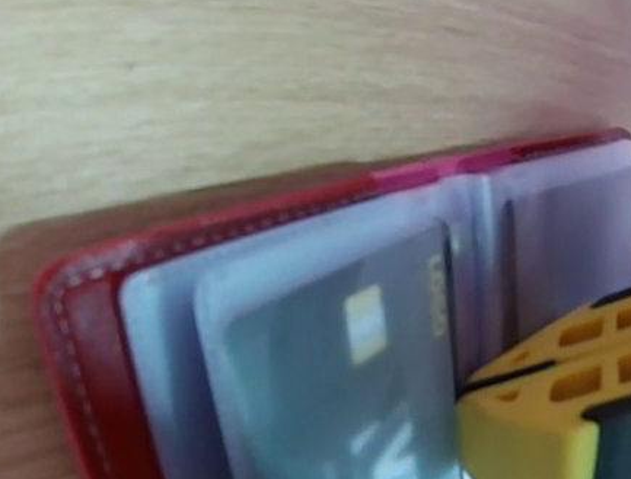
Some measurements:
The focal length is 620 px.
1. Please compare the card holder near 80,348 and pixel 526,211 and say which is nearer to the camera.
Looks like the card holder near 80,348.
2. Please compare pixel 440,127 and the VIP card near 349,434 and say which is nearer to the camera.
Looks like the VIP card near 349,434.
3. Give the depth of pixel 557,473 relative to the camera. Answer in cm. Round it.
The depth is 9 cm.
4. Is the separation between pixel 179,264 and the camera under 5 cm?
No.
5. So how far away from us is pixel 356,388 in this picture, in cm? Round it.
Close to 10 cm.
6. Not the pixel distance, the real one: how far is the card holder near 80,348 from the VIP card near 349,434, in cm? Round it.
Best guess: 5 cm.
